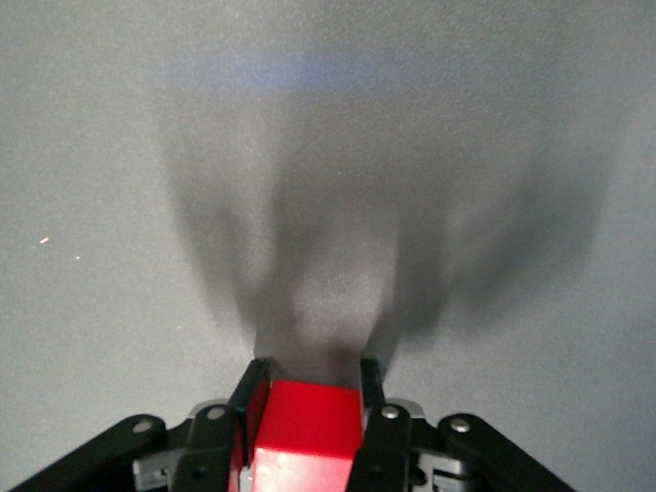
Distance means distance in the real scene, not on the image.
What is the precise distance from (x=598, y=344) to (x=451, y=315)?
57 millimetres

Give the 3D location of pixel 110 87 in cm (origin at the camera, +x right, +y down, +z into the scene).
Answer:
(-6.6, -4.8, 11.8)

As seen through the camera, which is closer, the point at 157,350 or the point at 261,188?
the point at 261,188

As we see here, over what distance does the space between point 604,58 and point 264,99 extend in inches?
3.82

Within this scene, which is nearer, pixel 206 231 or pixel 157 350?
pixel 206 231

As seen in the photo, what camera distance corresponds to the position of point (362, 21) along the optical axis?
109mm

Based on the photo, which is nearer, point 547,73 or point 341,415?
point 547,73

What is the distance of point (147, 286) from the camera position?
0.474 feet

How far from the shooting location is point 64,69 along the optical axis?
117 mm

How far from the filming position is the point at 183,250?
0.454 ft

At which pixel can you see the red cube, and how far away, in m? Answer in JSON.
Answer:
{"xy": [306, 431], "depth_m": 0.130}

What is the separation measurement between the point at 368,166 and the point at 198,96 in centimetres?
5.6

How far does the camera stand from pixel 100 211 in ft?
0.44

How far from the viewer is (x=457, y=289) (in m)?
0.14

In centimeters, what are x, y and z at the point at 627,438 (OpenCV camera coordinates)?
(12.4, 7.9, 16.4)

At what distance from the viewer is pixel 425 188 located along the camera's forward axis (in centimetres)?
12.7

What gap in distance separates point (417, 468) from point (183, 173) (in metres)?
0.11

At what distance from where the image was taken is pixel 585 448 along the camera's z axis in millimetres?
167
